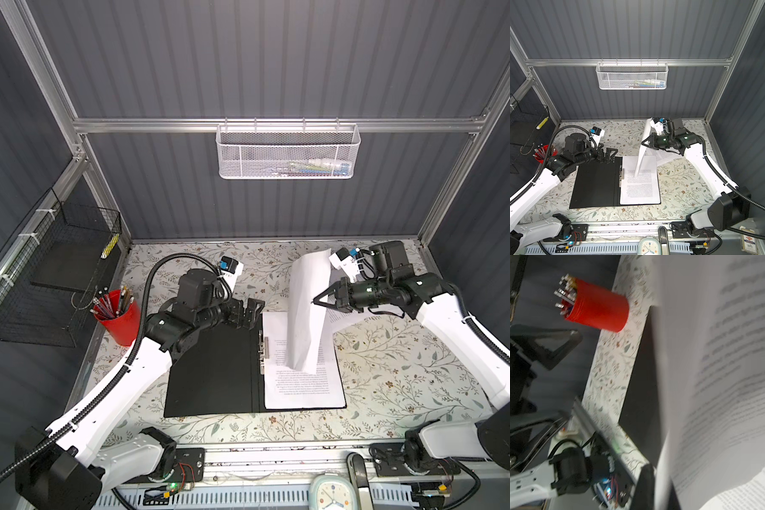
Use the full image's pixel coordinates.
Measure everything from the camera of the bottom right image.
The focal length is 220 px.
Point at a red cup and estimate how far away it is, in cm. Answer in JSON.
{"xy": [601, 306], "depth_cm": 57.1}
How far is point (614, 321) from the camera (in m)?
0.611
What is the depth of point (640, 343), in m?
0.567
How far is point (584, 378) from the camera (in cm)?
80.5
